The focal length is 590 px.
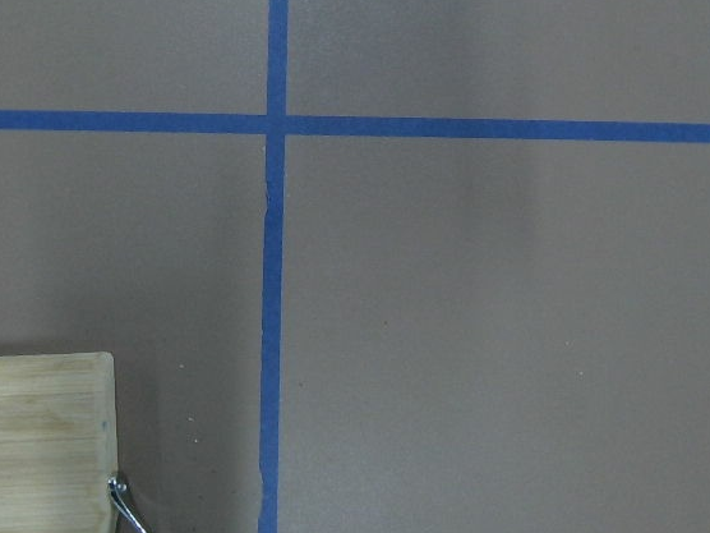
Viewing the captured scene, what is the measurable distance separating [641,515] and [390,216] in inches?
8.42

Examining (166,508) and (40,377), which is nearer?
(40,377)

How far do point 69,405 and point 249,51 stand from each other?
0.205 meters

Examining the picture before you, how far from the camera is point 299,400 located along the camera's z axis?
314 millimetres

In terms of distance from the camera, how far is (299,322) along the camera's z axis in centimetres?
31.5

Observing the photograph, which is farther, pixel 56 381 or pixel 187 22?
pixel 187 22

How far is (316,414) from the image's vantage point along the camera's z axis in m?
0.315

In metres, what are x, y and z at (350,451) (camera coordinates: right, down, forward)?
(-0.002, 0.100, 0.315)

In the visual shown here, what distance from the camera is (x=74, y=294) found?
30.8 cm

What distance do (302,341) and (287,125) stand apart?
0.116 m

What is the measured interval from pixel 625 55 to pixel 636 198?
0.078 m

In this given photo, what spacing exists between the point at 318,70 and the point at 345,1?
4.0cm

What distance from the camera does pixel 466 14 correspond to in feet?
1.051

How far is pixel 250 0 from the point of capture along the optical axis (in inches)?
12.38

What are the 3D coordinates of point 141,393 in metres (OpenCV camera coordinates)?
(-0.114, 0.067, 0.309)

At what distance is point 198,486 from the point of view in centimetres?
31.0

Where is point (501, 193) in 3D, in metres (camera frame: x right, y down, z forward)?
(0.079, -0.039, 0.321)

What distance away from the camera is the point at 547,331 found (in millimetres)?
322

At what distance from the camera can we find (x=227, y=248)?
31.3cm

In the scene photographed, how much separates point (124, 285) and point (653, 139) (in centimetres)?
29.5
